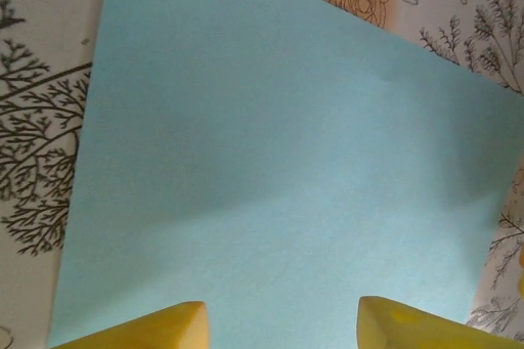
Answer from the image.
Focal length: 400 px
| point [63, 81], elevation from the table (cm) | 0.0 |
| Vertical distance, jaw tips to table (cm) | 2.9 |
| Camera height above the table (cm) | 9.4 |
